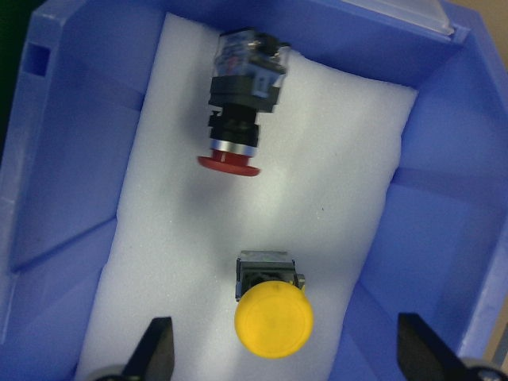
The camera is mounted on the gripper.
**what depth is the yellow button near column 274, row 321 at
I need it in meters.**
Approx. 0.177 m

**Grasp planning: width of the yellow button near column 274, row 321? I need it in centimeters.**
Approx. 3.8 cm

